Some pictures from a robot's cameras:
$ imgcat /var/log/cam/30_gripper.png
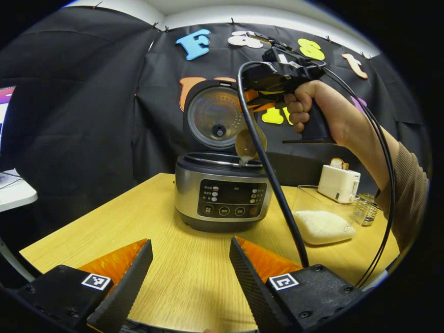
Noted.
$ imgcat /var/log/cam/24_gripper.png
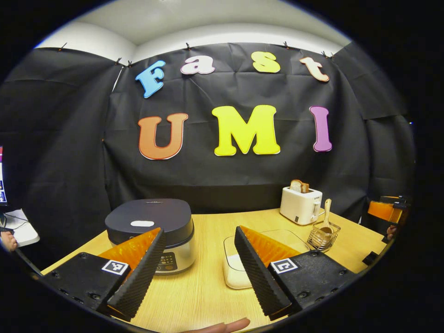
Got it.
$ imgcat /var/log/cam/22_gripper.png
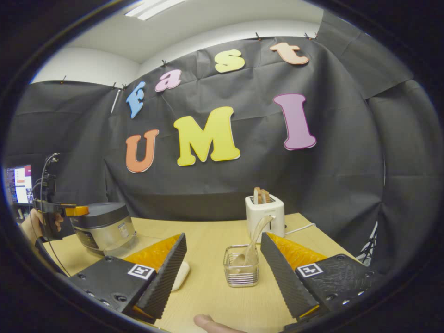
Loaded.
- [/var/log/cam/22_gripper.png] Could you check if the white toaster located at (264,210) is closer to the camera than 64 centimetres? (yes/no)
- yes
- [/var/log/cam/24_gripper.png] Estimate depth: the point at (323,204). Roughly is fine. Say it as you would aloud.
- sixty-four centimetres
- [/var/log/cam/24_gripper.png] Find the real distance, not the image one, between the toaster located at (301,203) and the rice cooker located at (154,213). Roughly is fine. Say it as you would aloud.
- fifty-three centimetres
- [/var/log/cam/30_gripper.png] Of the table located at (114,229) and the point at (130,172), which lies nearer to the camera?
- the table located at (114,229)
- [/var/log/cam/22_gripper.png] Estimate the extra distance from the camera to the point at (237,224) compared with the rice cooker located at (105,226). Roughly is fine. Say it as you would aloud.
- thirty-four centimetres
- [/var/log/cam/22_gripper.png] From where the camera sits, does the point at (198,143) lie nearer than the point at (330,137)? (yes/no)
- no
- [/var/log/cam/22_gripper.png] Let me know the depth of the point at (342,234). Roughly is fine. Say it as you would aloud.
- fifty centimetres
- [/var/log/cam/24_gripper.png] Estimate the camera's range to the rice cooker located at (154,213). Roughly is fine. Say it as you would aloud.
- thirty centimetres
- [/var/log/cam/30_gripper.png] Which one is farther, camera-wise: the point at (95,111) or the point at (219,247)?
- the point at (95,111)
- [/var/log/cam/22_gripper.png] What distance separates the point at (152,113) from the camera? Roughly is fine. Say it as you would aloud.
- ninety-four centimetres
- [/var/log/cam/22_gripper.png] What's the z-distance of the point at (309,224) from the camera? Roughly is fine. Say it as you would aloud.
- fifty centimetres
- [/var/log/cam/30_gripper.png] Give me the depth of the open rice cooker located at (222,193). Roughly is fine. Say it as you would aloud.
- twenty-five centimetres
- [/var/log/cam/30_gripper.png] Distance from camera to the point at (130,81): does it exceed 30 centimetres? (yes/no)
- yes
